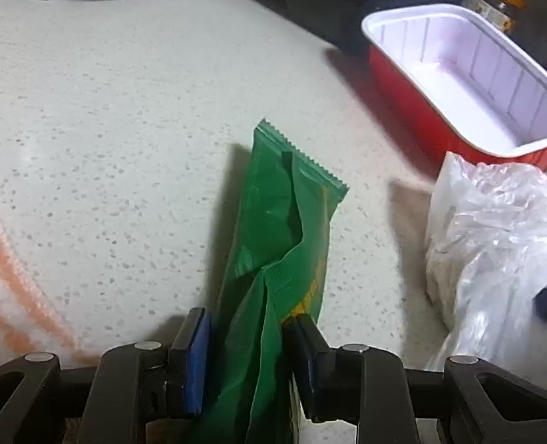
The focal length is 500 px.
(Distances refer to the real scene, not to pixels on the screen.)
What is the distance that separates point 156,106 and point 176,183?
0.204ft

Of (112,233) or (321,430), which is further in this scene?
(112,233)

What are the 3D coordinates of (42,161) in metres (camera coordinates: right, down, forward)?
(-0.102, -0.026, 0.201)

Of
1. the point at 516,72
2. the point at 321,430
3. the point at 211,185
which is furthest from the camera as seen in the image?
the point at 516,72

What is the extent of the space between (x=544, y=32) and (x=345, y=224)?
41.8 centimetres

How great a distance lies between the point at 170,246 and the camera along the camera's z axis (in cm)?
19.8

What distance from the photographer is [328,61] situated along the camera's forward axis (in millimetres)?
397

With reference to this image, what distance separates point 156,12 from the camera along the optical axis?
13.60 inches

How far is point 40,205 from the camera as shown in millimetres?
184

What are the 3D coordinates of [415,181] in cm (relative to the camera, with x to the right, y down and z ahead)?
(9.3, -2.6, 31.5)

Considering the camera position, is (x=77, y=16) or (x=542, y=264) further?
(x=77, y=16)

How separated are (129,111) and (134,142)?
2.6cm

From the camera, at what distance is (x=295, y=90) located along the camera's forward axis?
0.34 metres

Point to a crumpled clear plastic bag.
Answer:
(498, 247)

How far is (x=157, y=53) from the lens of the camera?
0.995ft

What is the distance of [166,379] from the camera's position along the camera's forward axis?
10.0cm

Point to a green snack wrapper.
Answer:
(278,260)

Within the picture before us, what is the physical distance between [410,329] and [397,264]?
1.55 inches

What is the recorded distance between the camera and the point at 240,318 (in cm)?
14.3
